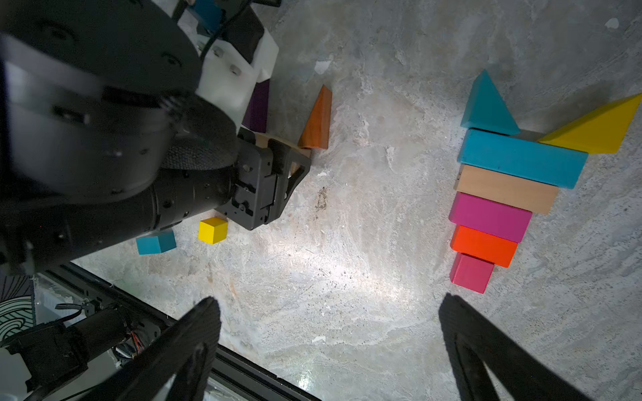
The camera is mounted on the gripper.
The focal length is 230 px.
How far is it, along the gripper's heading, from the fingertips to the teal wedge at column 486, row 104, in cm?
Approx. 14.8 cm.
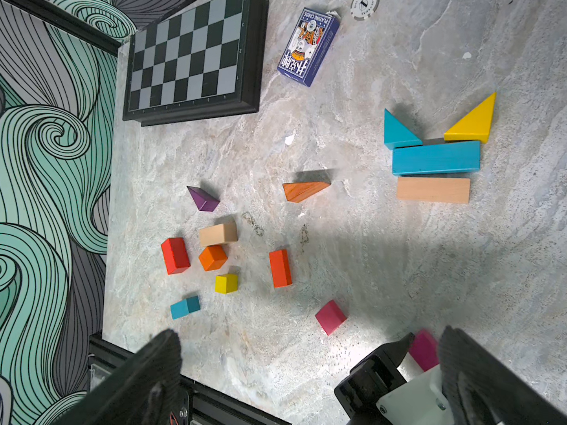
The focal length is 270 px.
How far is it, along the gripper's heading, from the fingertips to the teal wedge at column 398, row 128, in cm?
Approx. 25.2 cm.
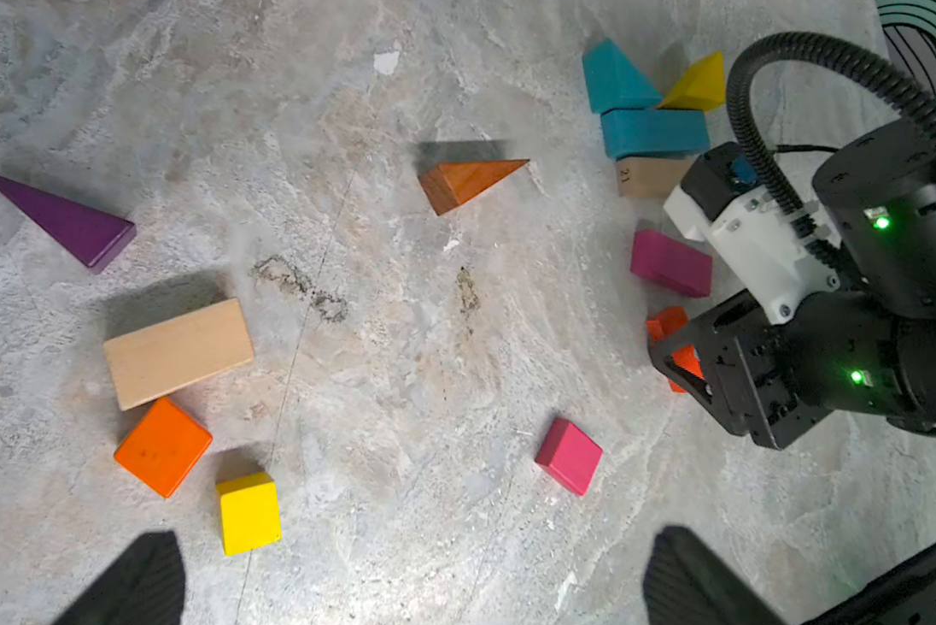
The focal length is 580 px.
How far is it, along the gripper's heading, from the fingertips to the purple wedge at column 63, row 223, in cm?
Approx. 15.8 cm.
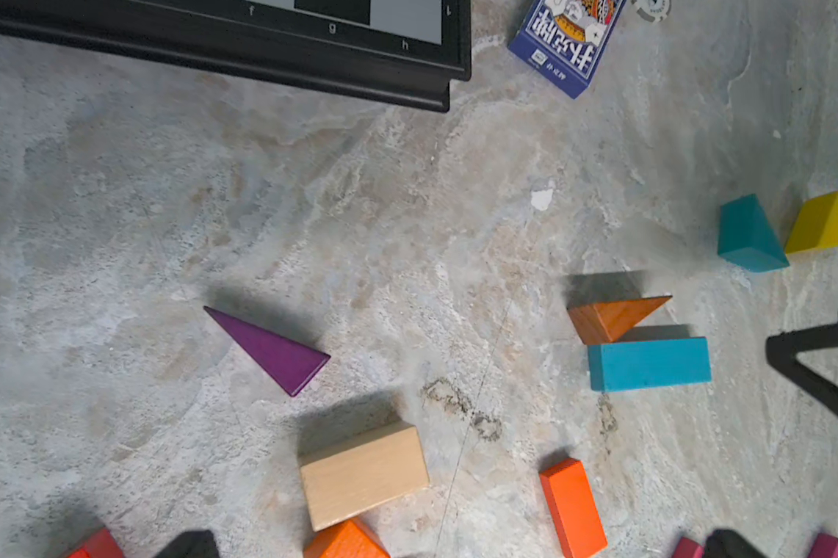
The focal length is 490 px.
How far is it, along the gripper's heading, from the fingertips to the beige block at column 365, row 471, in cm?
Approx. 11.1 cm.
